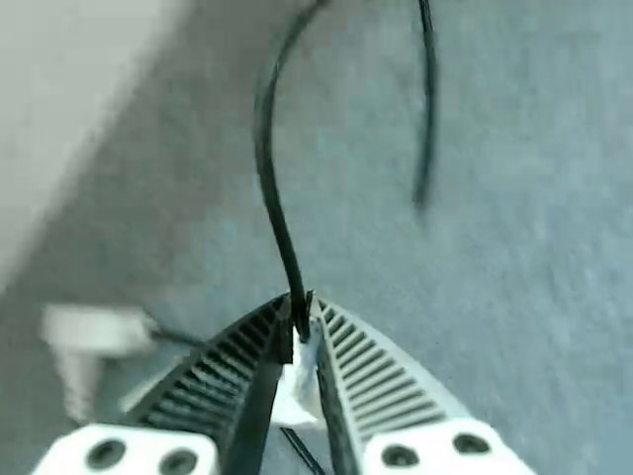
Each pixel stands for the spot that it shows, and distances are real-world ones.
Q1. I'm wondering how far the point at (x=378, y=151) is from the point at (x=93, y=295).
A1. Just about 19.5 cm.

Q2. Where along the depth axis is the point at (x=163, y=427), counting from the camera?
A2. Around 8.0 cm.

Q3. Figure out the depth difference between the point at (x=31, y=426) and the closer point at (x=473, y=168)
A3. Around 7.6 cm, I think.

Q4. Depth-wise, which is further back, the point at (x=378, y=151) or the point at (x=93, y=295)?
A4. Looks like the point at (x=93, y=295).

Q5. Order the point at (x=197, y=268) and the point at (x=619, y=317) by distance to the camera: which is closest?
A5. The point at (x=619, y=317) is the nearer one.

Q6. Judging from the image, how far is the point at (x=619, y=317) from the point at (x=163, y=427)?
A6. Best guess: 18.0 cm.

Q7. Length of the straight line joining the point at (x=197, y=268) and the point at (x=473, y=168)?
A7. Just about 15.6 cm.

